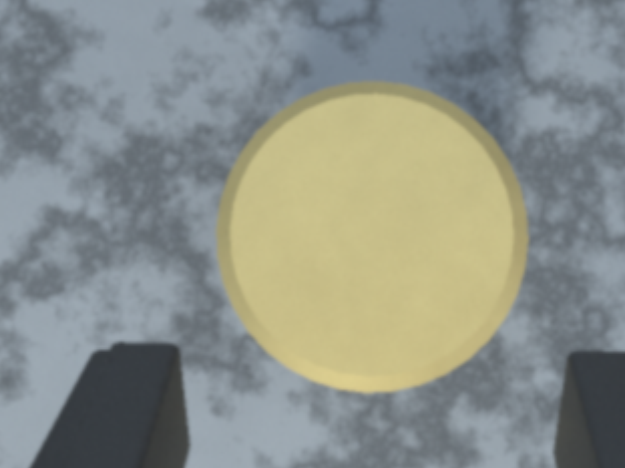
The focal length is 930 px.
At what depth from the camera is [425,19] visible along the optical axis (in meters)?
0.329

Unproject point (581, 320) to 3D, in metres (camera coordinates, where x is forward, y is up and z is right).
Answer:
(0.317, -0.030, 0.093)

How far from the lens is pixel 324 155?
21.7 cm

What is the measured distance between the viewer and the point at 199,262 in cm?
33.0

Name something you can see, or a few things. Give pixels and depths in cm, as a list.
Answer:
- can (372,236): 21.5 cm

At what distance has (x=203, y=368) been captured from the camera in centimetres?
32.7

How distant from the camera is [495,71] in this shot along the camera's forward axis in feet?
1.068

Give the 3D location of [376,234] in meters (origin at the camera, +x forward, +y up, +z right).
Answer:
(0.215, 0.000, 0.015)

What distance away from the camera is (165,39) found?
336mm

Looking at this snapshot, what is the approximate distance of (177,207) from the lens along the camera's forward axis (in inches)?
13.05

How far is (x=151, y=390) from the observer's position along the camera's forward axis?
0.102m
